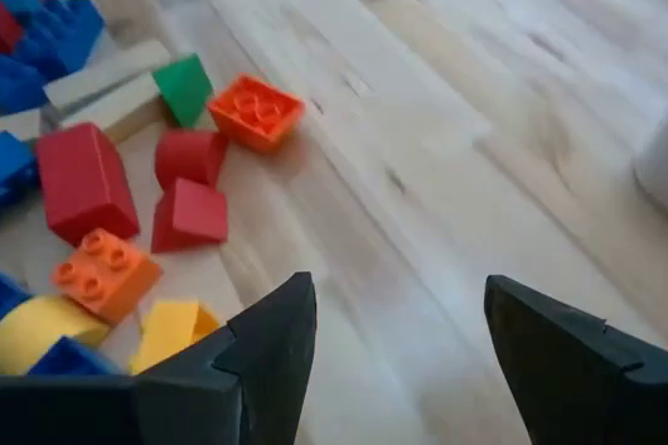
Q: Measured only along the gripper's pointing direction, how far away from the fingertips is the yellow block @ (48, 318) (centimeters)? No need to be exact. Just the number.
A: 5
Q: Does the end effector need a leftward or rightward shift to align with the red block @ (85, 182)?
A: left
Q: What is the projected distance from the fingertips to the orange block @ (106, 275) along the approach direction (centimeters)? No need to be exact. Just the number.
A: 7
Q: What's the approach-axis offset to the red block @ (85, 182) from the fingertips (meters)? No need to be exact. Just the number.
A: 0.10
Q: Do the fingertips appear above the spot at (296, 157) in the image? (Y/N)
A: N
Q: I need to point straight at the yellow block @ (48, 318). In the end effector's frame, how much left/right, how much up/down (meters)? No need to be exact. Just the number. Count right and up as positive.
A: [-0.15, -0.04]
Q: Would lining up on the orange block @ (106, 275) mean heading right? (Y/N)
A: N
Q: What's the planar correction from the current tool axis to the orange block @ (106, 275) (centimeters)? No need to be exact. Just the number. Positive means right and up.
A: [-13, -3]
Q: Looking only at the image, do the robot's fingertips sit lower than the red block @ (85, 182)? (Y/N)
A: Y
